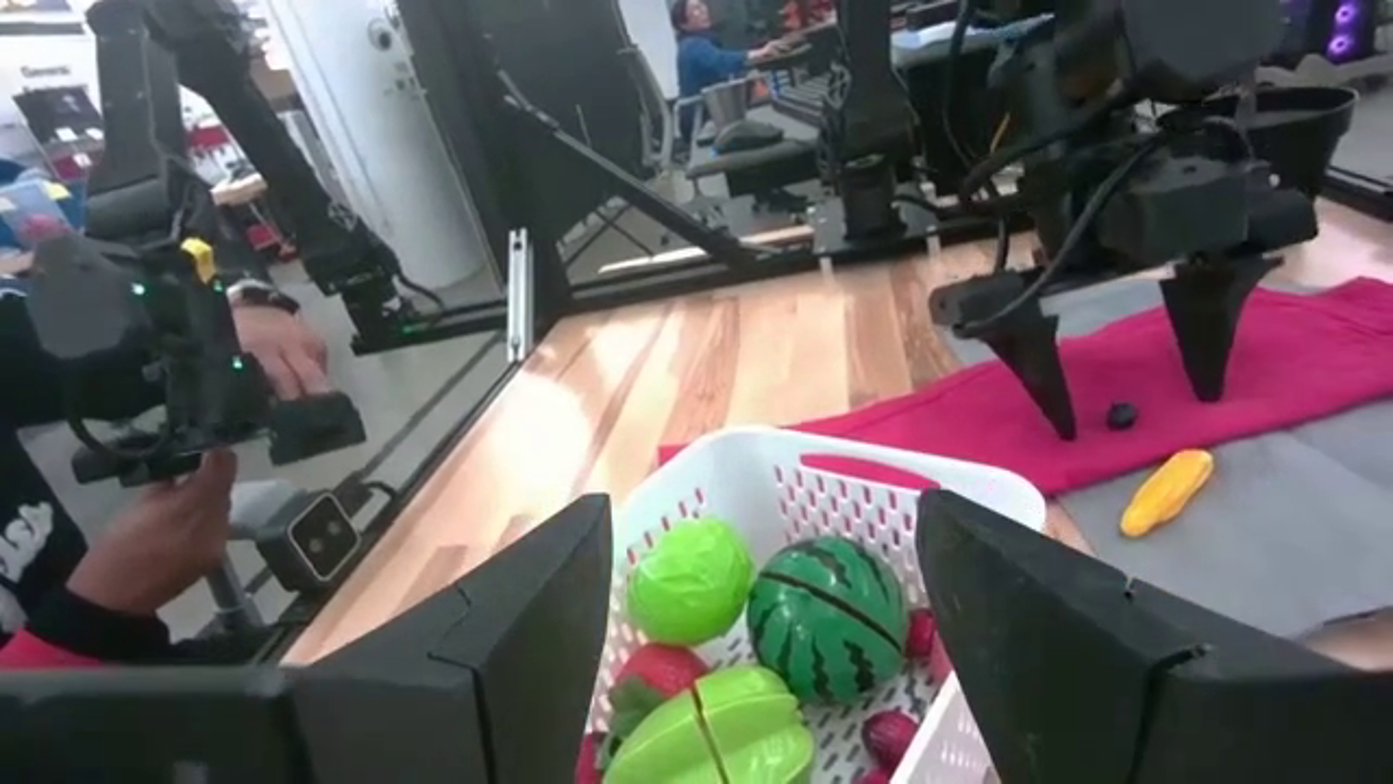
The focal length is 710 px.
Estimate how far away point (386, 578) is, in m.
0.435
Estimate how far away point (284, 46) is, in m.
3.388
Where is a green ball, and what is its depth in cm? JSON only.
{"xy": [693, 586], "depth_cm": 26.4}
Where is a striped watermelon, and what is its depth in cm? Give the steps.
Location: (828, 610)
Edge pixels: (802, 541), (855, 700)
Apparent size = √((855 − 802)² + (700 − 541)²) = 168 px
Actual size ≈ 5.9 cm
Distance from the camera = focal length × actual size / apparent size = 710 × 5.9 / 168 = 24.9 cm
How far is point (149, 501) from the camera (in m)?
0.382
